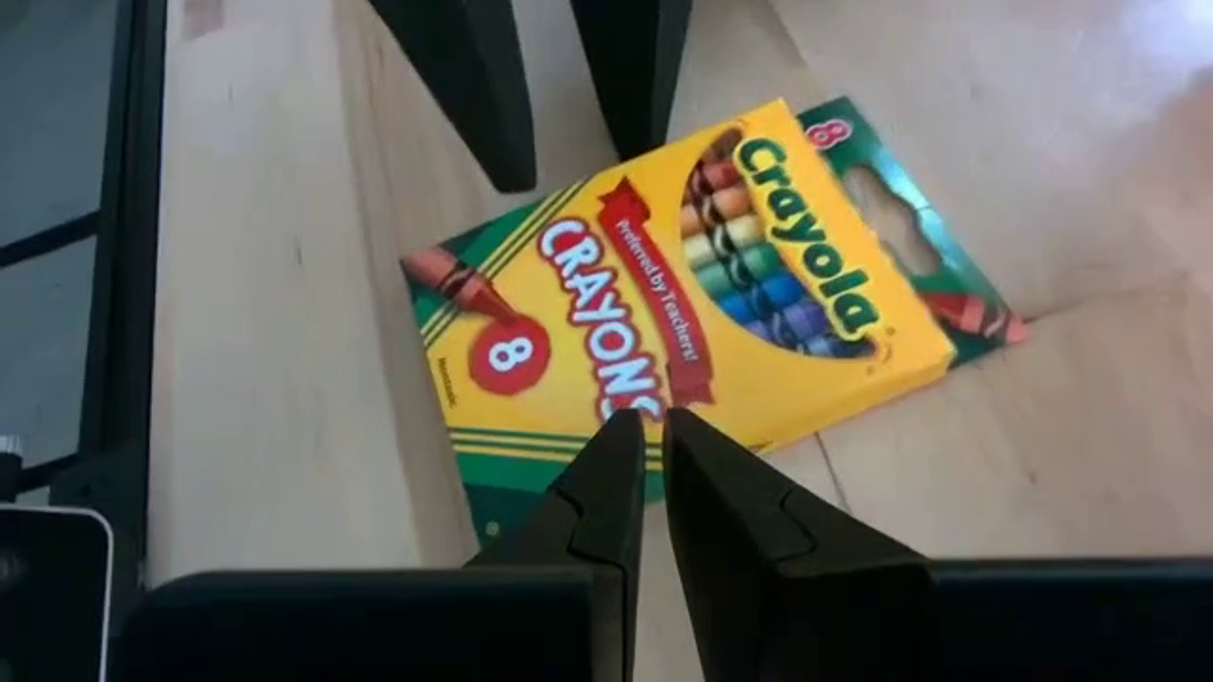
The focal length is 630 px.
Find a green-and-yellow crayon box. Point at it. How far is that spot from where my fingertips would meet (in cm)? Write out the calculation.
Where the fingertips would meet: pixel (665, 445), depth: about 10.9 cm
Green-and-yellow crayon box: pixel (692, 285), depth: about 12.8 cm
Forward = object depth - fingertip depth = 12.8 - 10.9 = 1.9 cm
Right of the fingertips: about 0.7 cm
Down from the fingertips: about -3.0 cm
Straight-line distance = sqrt(forward^2 + right^2 + down^2) = sqrt(1.9^2 + 0.7^2 + (-3.0)^2) = 3.6 cm
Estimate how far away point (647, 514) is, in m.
0.121
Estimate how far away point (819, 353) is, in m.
0.118
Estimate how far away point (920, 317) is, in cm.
11.8
